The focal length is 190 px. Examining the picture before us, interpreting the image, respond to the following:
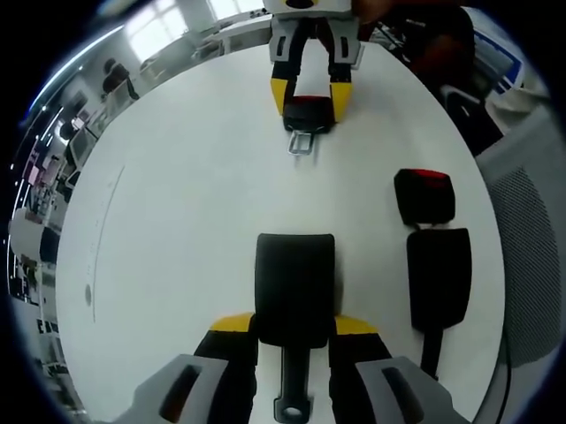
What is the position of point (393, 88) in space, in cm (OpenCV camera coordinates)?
(16.5, -22.0, 20.8)

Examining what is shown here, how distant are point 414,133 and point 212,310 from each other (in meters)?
0.290

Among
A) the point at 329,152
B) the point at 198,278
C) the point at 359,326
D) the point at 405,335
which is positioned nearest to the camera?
the point at 359,326

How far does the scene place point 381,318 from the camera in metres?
0.121

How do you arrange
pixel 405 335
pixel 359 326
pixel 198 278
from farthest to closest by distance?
pixel 198 278 → pixel 405 335 → pixel 359 326

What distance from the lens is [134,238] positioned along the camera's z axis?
0.585ft

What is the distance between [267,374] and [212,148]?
0.243 meters

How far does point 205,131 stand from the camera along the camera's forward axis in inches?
8.49

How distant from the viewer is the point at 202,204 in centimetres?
17.6

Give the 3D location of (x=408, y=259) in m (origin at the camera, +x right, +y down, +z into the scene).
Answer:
(0.096, 0.028, 0.130)

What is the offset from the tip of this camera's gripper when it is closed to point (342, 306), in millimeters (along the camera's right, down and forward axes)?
(36, 4, 14)

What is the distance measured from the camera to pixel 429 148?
0.164 meters

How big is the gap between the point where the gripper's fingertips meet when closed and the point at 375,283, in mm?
66

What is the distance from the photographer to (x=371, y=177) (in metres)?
0.161

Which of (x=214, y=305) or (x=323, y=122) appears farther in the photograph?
(x=323, y=122)

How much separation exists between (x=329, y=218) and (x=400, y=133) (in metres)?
0.143

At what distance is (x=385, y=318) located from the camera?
0.121 meters

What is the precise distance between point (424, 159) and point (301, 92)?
7.37 inches

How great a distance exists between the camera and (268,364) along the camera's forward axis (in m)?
0.121

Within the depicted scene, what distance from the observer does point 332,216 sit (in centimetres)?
15.3

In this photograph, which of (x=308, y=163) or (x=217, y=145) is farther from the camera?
(x=217, y=145)

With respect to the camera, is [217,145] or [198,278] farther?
[217,145]

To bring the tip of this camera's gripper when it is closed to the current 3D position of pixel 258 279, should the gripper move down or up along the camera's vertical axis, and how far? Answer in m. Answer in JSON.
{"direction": "up", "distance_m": 0.027}

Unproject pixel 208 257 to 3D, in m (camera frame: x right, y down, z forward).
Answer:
(-0.074, 0.029, 0.156)

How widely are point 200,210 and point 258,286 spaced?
4.46 inches

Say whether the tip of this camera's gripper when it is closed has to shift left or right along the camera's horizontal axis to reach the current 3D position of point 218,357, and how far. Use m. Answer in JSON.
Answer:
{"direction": "left", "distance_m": 0.033}

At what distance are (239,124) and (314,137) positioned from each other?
0.101 metres
